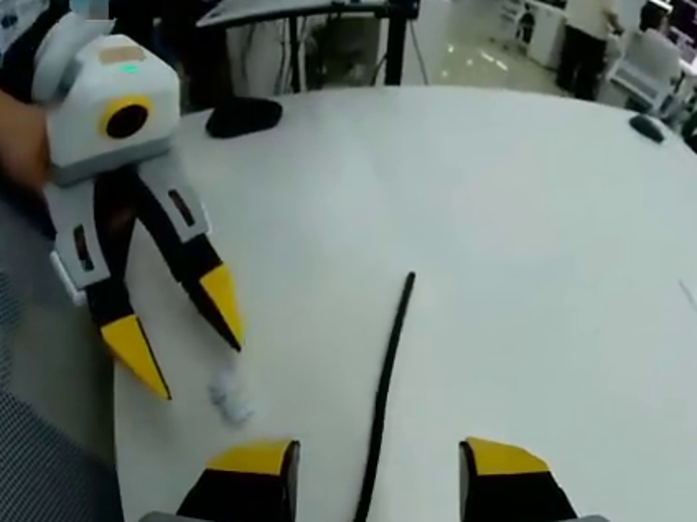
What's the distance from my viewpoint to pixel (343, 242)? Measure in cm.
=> 29.3 cm
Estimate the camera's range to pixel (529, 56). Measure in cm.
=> 310.5 cm
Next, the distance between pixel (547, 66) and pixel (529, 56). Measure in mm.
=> 312 mm
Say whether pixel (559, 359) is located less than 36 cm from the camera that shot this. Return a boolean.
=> True
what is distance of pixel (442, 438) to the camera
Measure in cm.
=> 19.2 cm
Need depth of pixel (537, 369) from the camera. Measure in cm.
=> 22.0 cm
